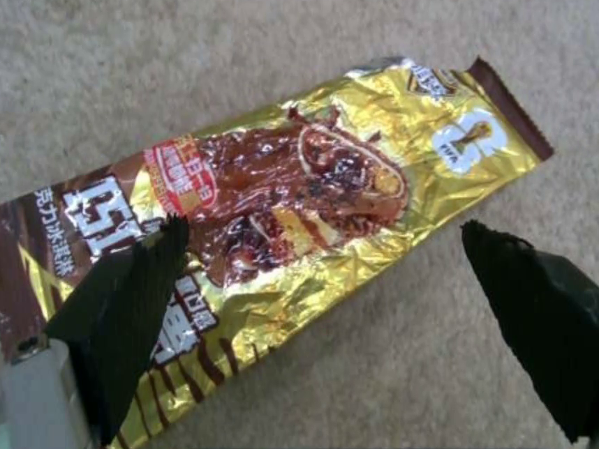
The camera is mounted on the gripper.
pixel (417, 3) camera range	18 cm
camera range to pixel (198, 436)	11 cm
distance from camera to pixel (454, 293)	14 cm
lens-to-pixel (37, 88) distance	13 cm
